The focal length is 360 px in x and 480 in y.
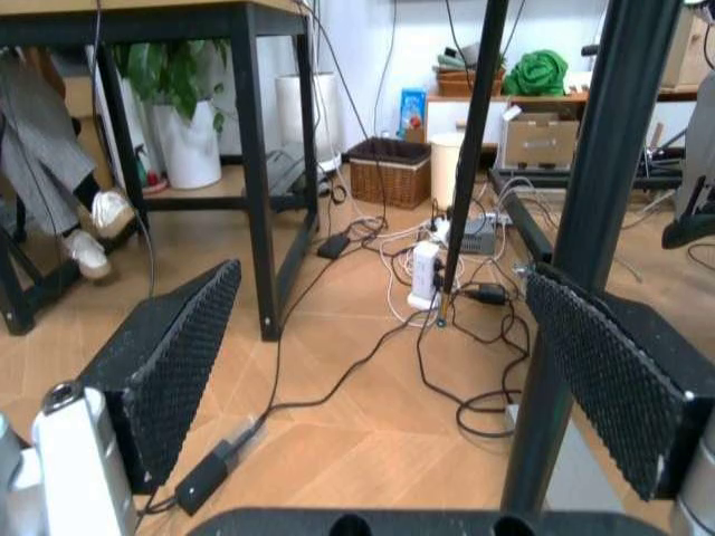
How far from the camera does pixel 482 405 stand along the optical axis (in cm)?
88.8

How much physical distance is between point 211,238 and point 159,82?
86.5cm

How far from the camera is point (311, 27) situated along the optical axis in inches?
89.12

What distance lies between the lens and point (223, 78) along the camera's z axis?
2.320 meters

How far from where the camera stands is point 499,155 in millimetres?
2091

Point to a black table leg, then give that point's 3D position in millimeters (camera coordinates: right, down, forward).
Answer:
(587, 235), at (193, -20, 302)

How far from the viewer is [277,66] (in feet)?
8.177

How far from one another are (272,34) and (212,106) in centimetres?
139.8

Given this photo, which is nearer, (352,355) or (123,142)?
(352,355)

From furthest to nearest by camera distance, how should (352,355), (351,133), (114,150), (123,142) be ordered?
1. (351,133)
2. (114,150)
3. (123,142)
4. (352,355)

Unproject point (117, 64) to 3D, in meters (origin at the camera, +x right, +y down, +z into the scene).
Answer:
(-1.371, -0.872, 2.046)

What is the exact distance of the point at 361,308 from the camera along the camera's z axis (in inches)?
48.44

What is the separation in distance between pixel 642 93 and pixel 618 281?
50.91 inches

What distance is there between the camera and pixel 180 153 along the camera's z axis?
87.04 inches

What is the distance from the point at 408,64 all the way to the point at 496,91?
60.6 centimetres

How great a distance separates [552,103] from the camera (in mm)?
2073

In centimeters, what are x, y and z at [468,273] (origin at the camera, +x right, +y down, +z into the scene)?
(42.6, 1.5, 137.7)

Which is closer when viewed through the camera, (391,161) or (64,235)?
(64,235)
